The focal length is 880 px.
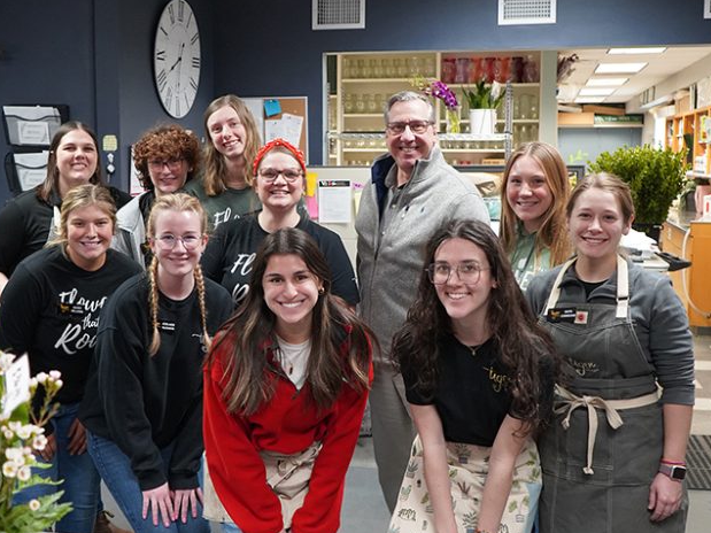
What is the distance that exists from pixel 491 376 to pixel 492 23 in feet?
13.0

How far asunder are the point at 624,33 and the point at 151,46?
2.84 meters

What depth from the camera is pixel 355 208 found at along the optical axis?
14.5 ft

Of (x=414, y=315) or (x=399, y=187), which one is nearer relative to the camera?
(x=414, y=315)

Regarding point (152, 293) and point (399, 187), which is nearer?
point (152, 293)

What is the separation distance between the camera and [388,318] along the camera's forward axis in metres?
2.64

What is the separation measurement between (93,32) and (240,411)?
10.4ft

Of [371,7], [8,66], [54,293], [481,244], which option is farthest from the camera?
[371,7]

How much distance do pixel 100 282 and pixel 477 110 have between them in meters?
3.82

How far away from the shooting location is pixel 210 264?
8.65ft

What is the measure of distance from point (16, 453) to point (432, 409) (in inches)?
46.0

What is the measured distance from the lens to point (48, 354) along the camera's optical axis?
243 cm

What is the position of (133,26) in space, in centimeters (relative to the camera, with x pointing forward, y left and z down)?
(465, 119, -129)

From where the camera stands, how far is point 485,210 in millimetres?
2627

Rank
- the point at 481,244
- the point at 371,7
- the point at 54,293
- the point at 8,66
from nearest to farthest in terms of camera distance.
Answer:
1. the point at 481,244
2. the point at 54,293
3. the point at 8,66
4. the point at 371,7

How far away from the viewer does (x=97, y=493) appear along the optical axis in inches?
103

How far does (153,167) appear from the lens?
2926 millimetres

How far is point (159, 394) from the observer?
226cm

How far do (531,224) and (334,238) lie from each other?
570mm

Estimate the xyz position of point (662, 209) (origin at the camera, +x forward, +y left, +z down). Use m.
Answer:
(5.35, -1.84, -0.34)

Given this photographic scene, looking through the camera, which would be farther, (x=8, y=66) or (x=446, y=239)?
(x=8, y=66)

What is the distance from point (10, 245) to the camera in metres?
2.94

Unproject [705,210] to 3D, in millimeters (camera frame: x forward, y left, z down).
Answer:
(7616, -2987, -477)
